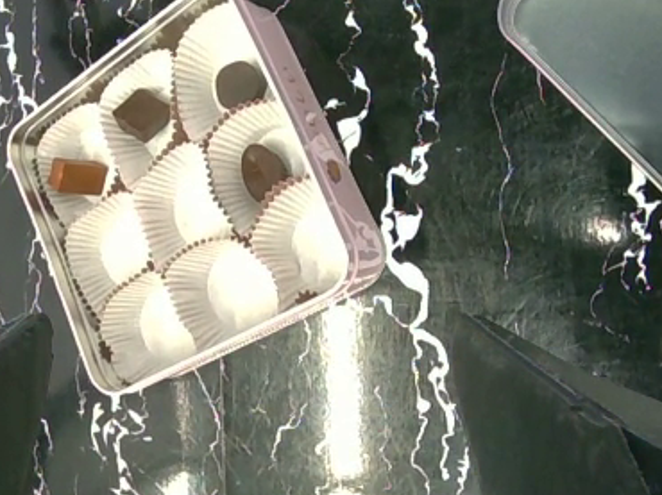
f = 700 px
**Question:** Estimate the camera's range to the brown chocolate at pixel (144, 115). Answer in centimetres.
**Answer:** 43.5 centimetres

**Question:** What gripper opening do I need for the brown chocolate at pixel (144, 115)? Answer in centimetres.
**Answer:** 3.0 centimetres

